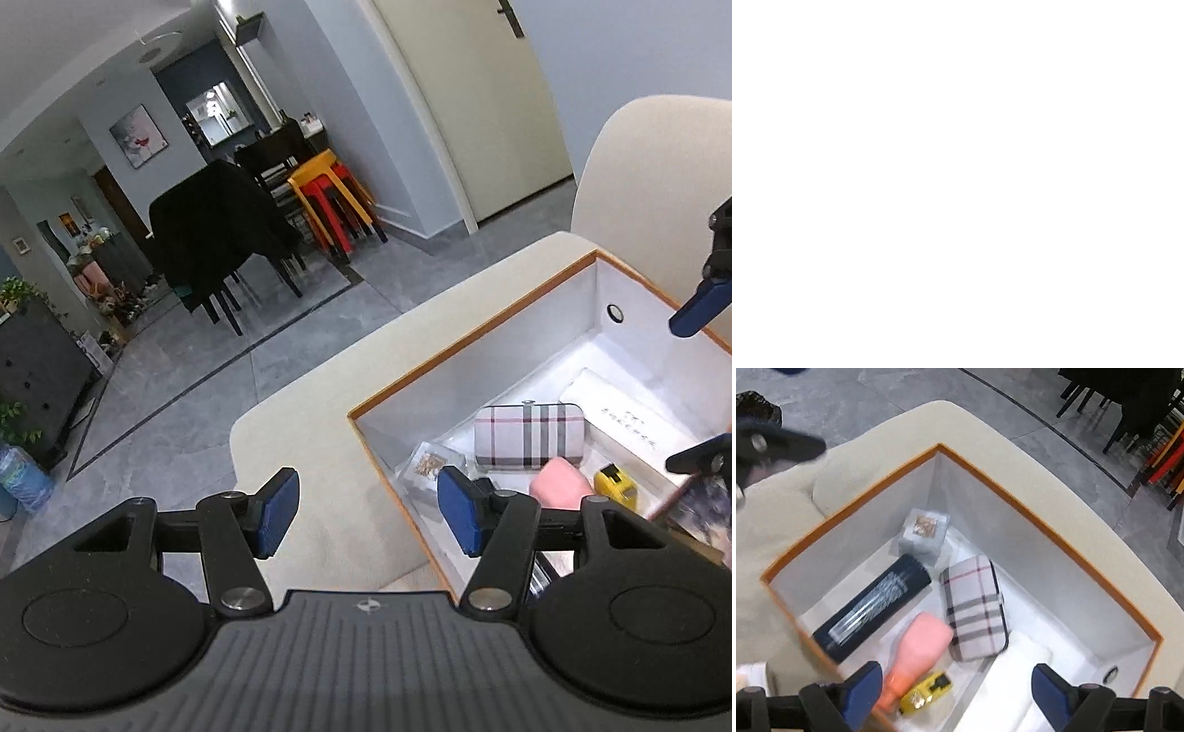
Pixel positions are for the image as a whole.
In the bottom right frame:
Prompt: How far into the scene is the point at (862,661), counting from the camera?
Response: 30 centimetres

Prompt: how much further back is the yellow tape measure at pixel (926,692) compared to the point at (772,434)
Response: 14 centimetres

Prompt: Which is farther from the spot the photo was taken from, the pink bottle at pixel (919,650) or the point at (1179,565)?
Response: The point at (1179,565)

